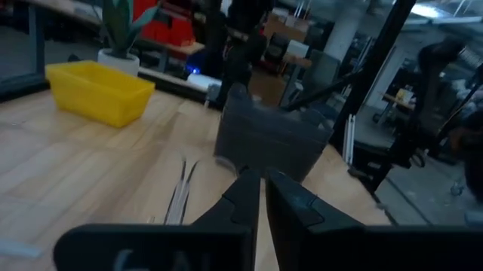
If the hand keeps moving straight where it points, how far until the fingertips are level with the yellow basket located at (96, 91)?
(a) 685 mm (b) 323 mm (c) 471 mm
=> (b)
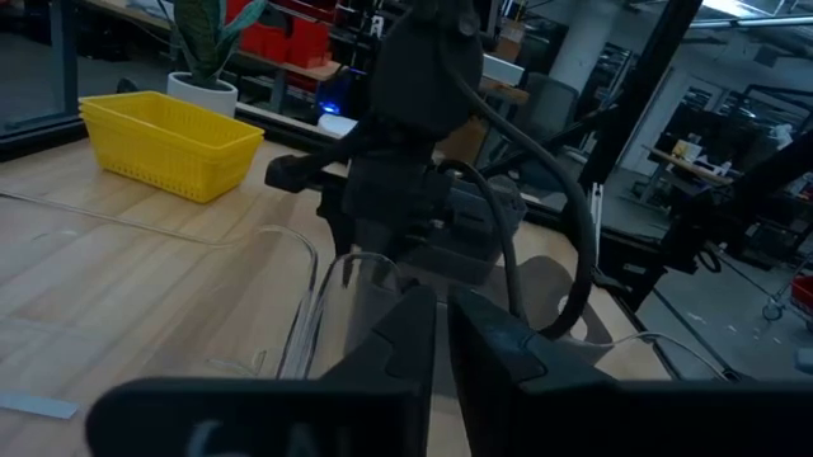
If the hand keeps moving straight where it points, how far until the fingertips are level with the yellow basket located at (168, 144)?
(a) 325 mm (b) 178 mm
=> (a)
